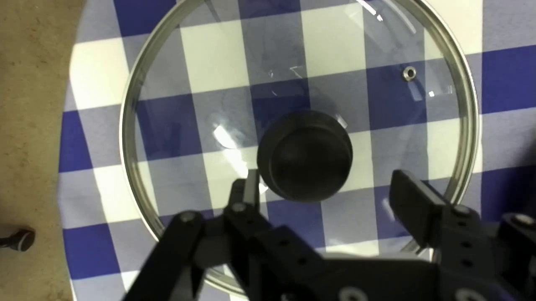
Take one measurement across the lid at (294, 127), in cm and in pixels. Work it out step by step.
Actual size ≈ 25.5 cm
Edge pixels: (121, 127), (478, 127)
Apparent size = 478 − 121 = 357 px
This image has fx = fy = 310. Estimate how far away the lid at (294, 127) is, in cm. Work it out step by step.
Depth = focal length × actual size / apparent size = 310 × 25.5 / 357 = 22.1 cm
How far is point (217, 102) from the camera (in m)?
0.223
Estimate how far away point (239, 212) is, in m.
0.117
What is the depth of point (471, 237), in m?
0.098
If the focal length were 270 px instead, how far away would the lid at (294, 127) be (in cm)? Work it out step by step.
Depth = focal length × actual size / apparent size = 270 × 25.5 / 357 = 19.3 cm
